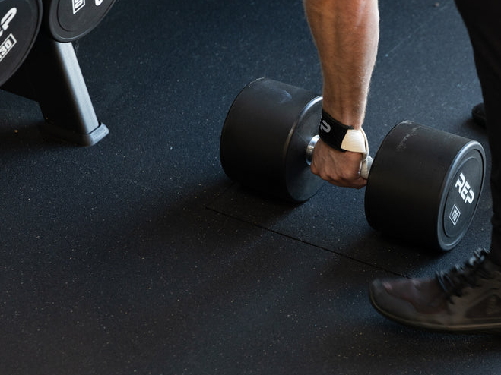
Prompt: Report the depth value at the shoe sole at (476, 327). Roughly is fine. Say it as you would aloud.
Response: One hundred eighty-two centimetres

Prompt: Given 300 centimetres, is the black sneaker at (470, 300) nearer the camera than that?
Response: Yes

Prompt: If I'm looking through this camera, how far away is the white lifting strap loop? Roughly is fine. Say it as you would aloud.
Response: One hundred eighty-four centimetres

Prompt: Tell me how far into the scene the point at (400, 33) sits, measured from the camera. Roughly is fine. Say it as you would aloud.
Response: Two hundred fifty-eight centimetres

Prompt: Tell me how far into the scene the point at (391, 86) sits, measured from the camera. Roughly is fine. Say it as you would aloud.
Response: Two hundred thirty-nine centimetres

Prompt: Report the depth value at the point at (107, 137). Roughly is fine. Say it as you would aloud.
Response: Two hundred twenty-one centimetres

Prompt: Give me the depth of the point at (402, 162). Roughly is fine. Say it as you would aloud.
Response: One hundred ninety centimetres

